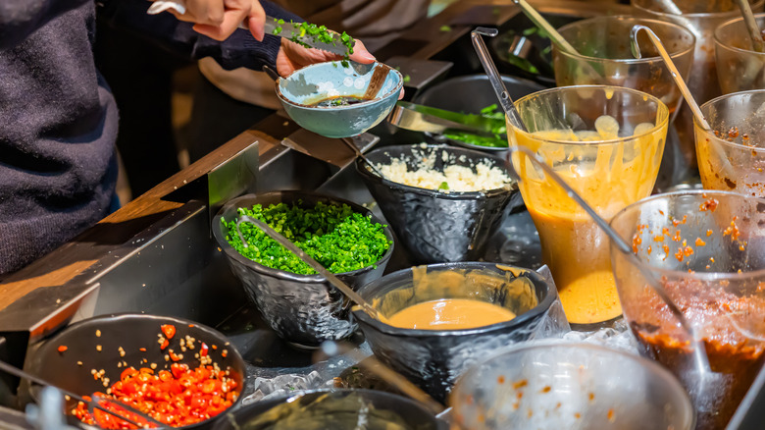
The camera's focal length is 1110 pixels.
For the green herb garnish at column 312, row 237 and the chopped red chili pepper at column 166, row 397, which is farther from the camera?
green herb garnish
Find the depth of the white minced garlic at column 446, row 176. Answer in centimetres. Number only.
129.9
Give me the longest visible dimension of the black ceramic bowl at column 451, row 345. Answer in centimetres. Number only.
16.7
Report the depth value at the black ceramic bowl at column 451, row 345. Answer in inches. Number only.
36.4
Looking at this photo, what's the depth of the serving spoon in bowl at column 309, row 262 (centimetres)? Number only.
99.0
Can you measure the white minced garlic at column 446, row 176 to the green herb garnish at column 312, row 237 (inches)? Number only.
8.2
